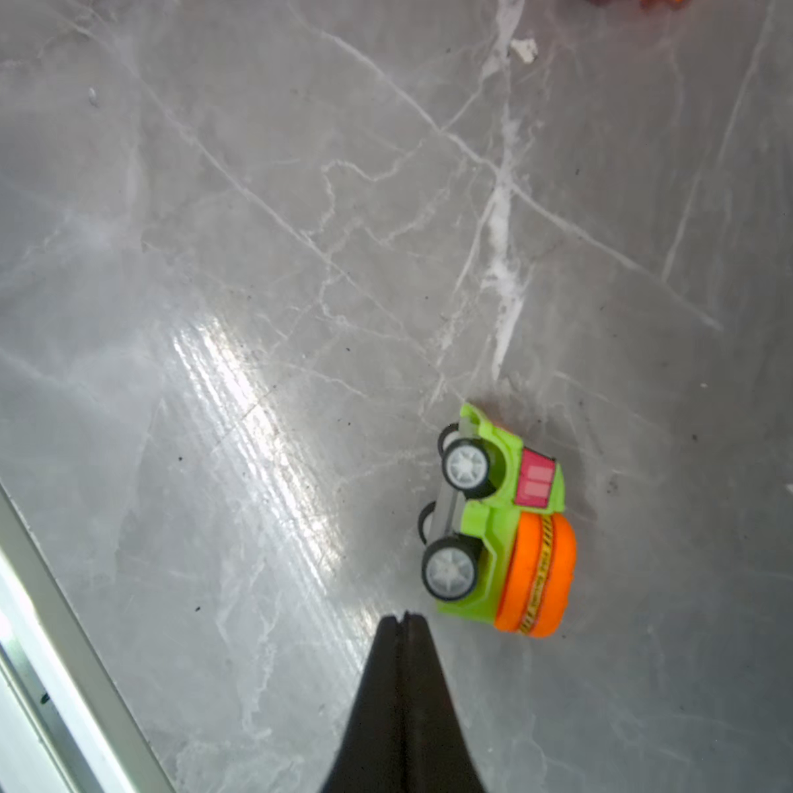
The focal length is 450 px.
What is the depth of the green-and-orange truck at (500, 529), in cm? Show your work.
Actual size ≈ 4.2 cm
Edges: (477, 620), (523, 441)
Size in the image = √((523 - 477)² + (620 - 441)²) = 185 px
Distance from the camera = focal length · actual size / size in the image = 450 · 4.2 / 185 = 10.2 cm
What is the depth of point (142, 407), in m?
0.13
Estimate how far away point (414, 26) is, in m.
0.13
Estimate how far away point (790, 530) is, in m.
0.12
